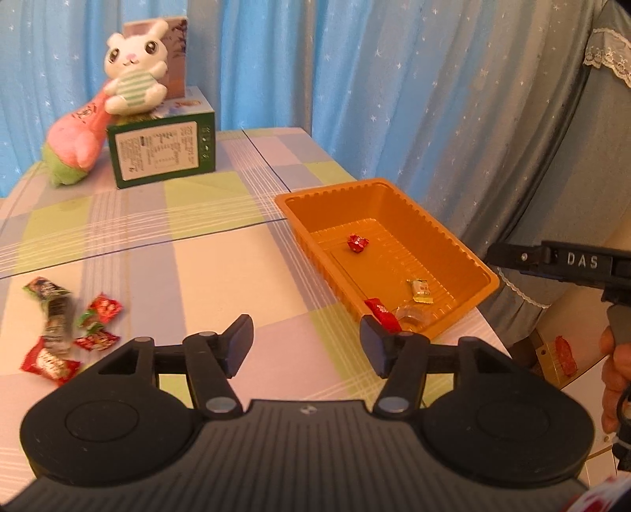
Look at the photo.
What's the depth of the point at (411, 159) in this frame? 100.7 centimetres
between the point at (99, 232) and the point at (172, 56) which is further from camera the point at (172, 56)
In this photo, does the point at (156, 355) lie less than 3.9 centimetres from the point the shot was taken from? no
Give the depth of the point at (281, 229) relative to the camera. 45.7 centimetres
